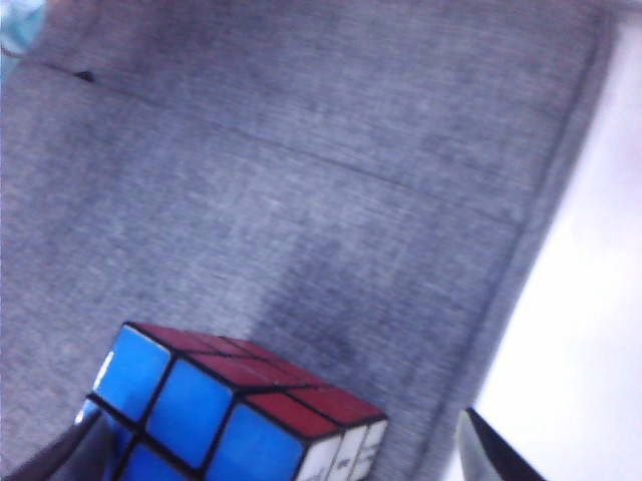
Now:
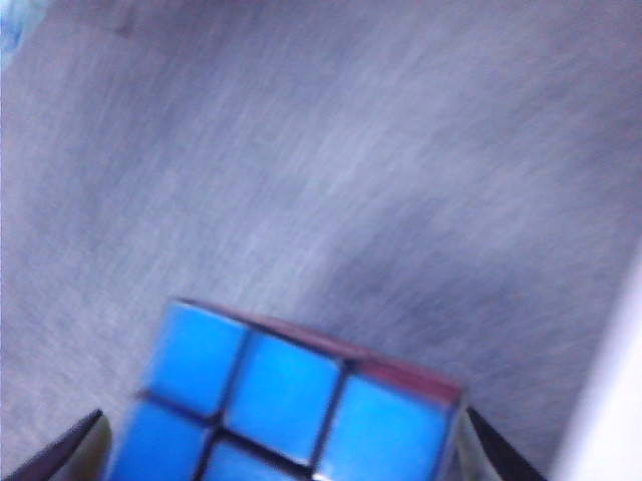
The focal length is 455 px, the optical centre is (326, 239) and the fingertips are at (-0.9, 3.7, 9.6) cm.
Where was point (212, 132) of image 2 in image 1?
[161, 167]
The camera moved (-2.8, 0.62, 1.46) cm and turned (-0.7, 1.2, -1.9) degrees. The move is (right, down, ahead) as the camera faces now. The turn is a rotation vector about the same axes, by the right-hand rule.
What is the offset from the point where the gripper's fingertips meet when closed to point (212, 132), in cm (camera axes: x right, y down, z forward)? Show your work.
In image 1: (161, 167)
Lens distortion: small
With the camera's turn undone = (161, 167) rotated by (0.7, -1.2, 1.9) degrees = (152, 155)
Parallax in x = 152 - 212 = -60 px
Pixels from centre = 152 - 326 = -174 px
Depth = (focal length * move right - pixels from centre * move ahead) / parallax = (455 * (-2.8) - (-174) * 1.46) / (-60) = (-1274 - (-254.04)) / (-60) = -1019.96 / (-60) = 17.0 cm
Right of the camera = (x - centre x) * depth / focal length = (212 - 326) * 17.0 / 455 = -4.3 cm
Down from the camera = (y - centre y) * depth / focal length = (132 - 239) * 17.0 / 455 = -4.0 cm
From the fingertips = (right, down, depth) - fingertips = (-4.3, -4.0, 17.0) - (-0.9, 3.7, 9.6) = (-3.4, -7.7, 7.4) cm
Between the fingers? no
